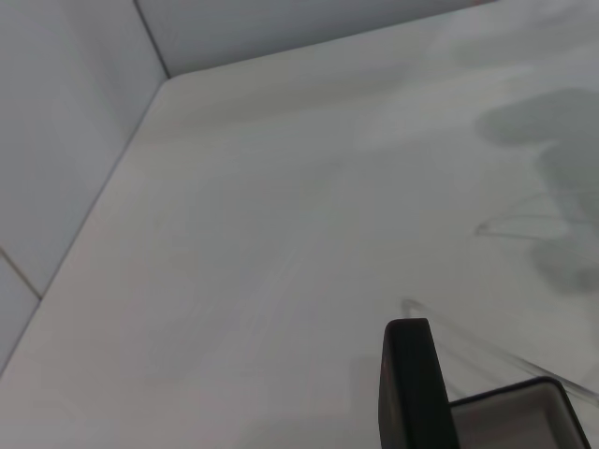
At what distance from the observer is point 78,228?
603 millimetres

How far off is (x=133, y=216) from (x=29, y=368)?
0.186m

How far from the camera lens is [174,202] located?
0.583 meters

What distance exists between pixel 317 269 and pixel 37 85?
13.37 inches

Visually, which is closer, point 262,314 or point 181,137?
point 262,314

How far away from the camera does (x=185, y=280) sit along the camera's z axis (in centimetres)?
47.9

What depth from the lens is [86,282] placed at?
20.43 inches

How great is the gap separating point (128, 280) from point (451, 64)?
0.413 m

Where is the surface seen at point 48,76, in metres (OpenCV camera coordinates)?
(-0.246, -0.152, 0.580)

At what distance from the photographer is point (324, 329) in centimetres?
39.7

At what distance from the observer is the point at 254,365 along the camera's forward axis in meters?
0.390

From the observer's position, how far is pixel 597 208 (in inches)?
16.85

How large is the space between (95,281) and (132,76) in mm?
348

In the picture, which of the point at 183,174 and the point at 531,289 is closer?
the point at 531,289

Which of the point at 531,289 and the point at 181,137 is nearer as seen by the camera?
the point at 531,289

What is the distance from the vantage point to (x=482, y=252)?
1.369 ft

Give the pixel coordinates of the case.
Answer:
(515, 415)

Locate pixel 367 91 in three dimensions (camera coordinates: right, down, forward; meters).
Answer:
(0.084, -0.154, 0.645)
